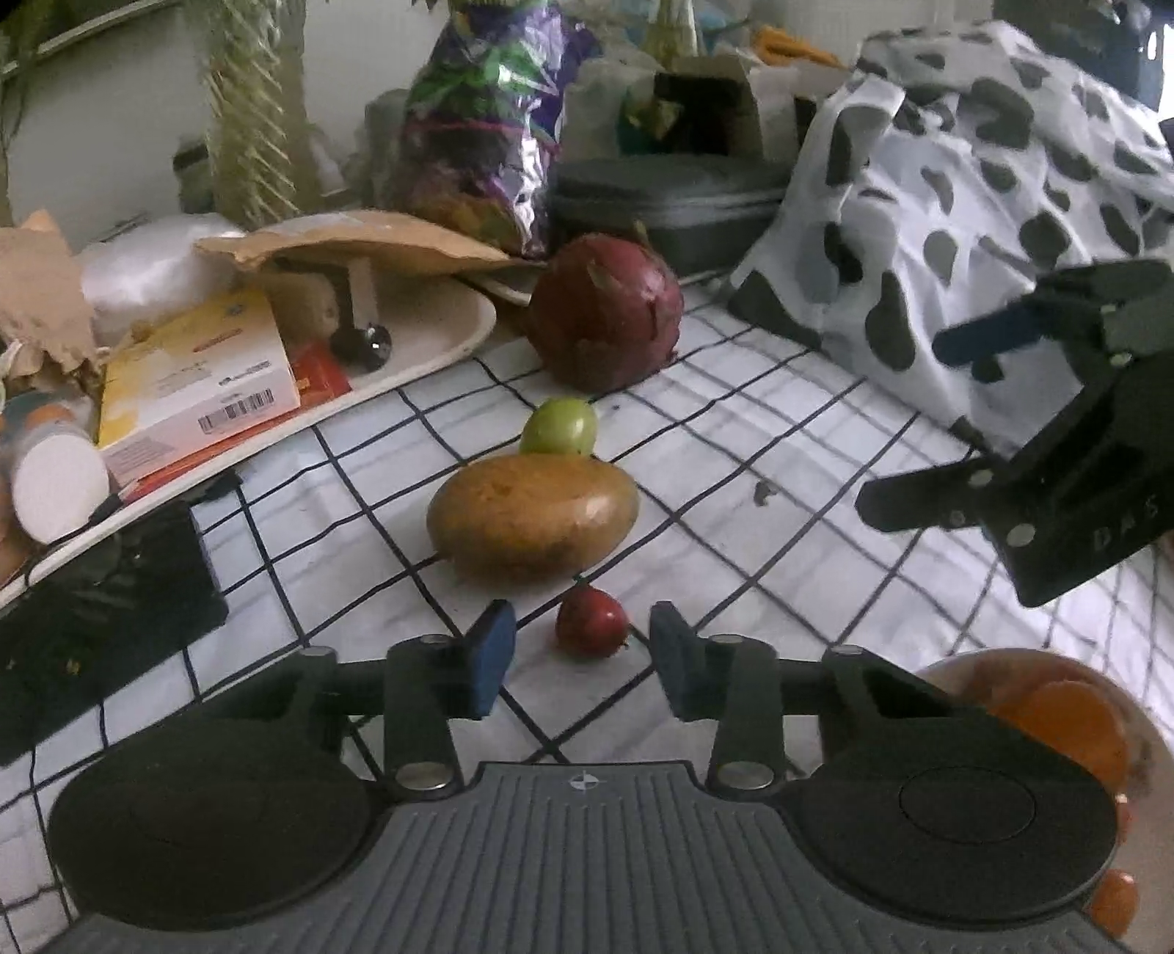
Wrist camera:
- Would the left arm have the shorter reach to the bowl seen at x=954, y=672, if arms stood at the photo's left and right edges?
- no
- If only a small patch of counter is free, is the small red fruit seen at x=591, y=630 the better one to put there rather than the brown mango?
- yes
- If a lid made to fit the small red fruit seen at x=591, y=630 were put over the dark red dragon fruit seen at x=605, y=321, would it be too small?
- yes
- To slide the bowl seen at x=954, y=672 to the horizontal centre of the photo, which way should it move, right or left?
- left
- If the camera's near clipping plane were pushed steadily outward, which of the small red fruit seen at x=591, y=630 or the dark red dragon fruit seen at x=605, y=321 would get clipped first?
- the small red fruit
- A gripper starting at the camera moves straight at a fixed speed. Which of the small red fruit seen at x=591, y=630 or the dark red dragon fruit seen at x=605, y=321 takes less time to reach?
- the small red fruit
